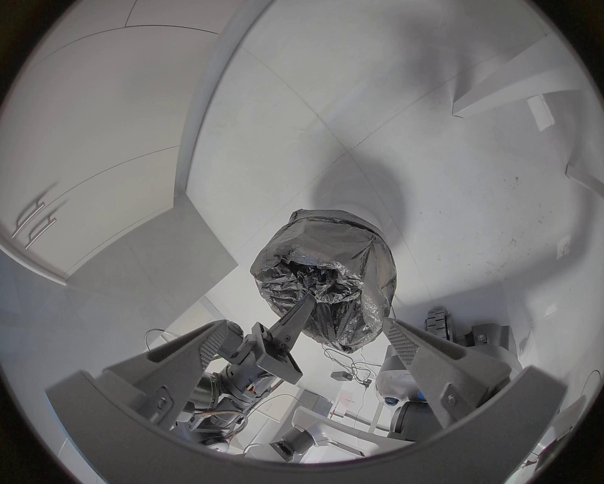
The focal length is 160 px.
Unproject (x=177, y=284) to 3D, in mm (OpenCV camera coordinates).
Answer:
(-577, 194, 617)

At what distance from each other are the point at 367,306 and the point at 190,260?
31.81 inches

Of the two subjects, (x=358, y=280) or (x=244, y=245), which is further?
(x=244, y=245)

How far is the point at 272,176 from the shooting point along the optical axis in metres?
0.454

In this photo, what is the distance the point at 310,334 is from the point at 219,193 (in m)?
0.623

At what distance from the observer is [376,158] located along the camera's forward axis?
0.304m

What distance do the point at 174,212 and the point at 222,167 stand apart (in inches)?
16.70

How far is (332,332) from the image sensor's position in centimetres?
29.5

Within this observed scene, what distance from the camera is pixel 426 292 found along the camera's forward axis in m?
0.398

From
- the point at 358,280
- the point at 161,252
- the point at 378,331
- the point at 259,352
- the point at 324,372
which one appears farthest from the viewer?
the point at 324,372

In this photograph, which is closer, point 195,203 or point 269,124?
point 269,124

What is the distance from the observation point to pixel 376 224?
38.3 centimetres

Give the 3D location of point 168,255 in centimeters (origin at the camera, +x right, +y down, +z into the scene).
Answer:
(-63.5, 6.5, 62.8)

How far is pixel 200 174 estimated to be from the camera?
2.034 feet

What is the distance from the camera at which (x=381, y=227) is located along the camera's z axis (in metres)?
0.380

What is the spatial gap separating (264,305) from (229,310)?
2.905ft

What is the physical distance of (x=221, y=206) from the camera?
657 millimetres

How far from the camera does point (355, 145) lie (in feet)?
1.017

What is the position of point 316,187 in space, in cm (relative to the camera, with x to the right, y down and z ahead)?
(3.3, -14.0, 40.9)

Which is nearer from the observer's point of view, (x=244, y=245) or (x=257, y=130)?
(x=257, y=130)

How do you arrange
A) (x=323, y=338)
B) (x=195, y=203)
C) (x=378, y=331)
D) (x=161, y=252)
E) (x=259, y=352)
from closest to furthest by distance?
(x=259, y=352) < (x=378, y=331) < (x=323, y=338) < (x=161, y=252) < (x=195, y=203)

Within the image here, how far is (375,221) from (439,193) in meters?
0.160

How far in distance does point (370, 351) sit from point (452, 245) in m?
0.689
